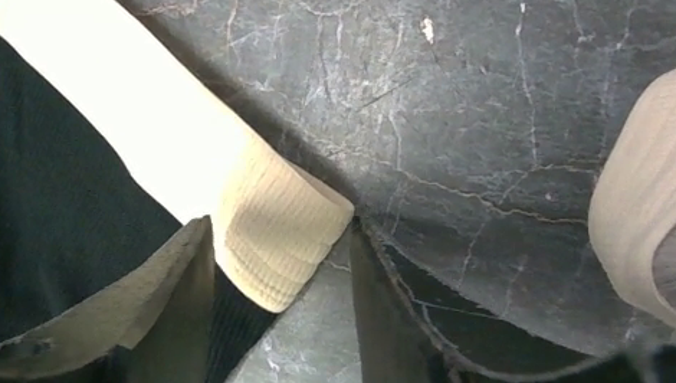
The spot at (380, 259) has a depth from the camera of 11.2 cm.
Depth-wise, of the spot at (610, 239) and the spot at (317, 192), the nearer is the spot at (610, 239).
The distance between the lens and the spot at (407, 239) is 15.1 cm.
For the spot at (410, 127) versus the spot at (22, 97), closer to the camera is the spot at (410, 127).
